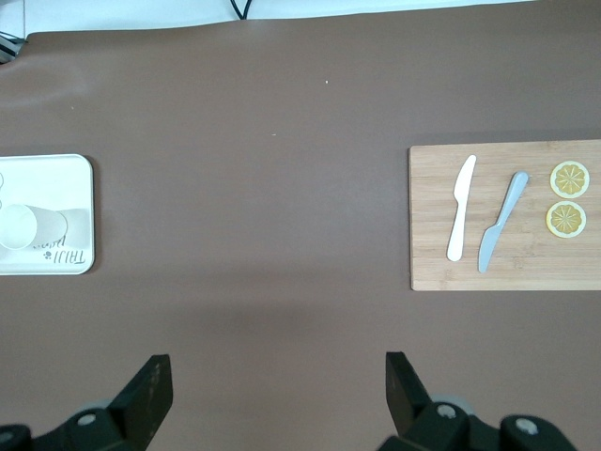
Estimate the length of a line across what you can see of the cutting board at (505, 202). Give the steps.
True size ~ 23.7 cm
Opposite edges: (505, 143), (505, 289)
Size in the image = 289 - 143 = 146 px
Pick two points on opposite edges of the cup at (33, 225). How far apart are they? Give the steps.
True size ~ 6.4 cm
Opposite edges: (33, 207), (33, 245)
Size in the image = 245 - 207 = 38 px
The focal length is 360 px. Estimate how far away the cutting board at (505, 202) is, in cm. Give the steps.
Depth = focal length * true size / size in the image = 360 * 23.7 / 146 = 58.4 cm
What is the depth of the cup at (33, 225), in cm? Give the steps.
Depth = focal length * true size / size in the image = 360 * 6.4 / 38 = 60.6 cm
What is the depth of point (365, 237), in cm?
61.8
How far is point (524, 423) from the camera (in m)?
0.095
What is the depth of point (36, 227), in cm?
58.9
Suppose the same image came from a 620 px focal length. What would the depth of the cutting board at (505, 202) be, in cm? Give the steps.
Depth = focal length * true size / size in the image = 620 * 23.7 / 146 = 100.6 cm
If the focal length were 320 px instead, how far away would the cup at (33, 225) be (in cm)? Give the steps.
Depth = focal length * true size / size in the image = 320 * 6.4 / 38 = 53.9 cm
